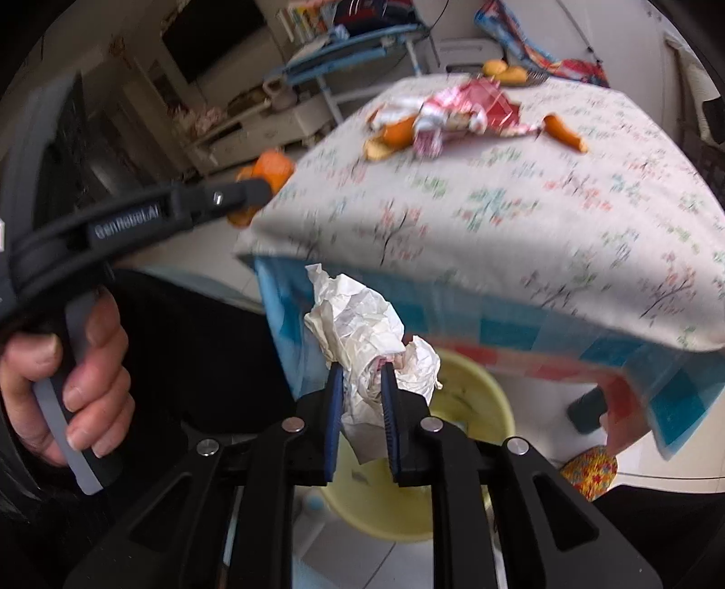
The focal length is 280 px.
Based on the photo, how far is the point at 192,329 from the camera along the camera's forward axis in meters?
0.252

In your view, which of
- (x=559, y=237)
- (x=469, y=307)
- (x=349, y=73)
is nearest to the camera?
(x=559, y=237)

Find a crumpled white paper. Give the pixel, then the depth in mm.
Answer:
(363, 326), 130 mm

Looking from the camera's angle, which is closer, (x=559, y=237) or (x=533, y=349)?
(x=559, y=237)

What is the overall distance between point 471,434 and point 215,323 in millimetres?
406

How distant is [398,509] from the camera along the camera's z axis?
29.4cm

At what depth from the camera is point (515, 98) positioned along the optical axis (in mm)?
268

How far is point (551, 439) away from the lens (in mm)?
373

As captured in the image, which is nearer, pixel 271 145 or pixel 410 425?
pixel 410 425

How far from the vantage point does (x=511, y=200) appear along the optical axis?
0.496ft

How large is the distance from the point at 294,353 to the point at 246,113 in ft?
6.194

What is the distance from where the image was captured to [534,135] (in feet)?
0.646

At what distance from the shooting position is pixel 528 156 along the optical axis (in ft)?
0.584

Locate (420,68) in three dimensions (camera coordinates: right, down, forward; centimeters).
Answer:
(28.5, -115.3, 97.5)

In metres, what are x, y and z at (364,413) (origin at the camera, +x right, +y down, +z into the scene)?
(0.001, 0.044, 0.104)

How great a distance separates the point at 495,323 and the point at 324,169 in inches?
8.77

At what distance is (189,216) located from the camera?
0.296ft

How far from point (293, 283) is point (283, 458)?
258 millimetres
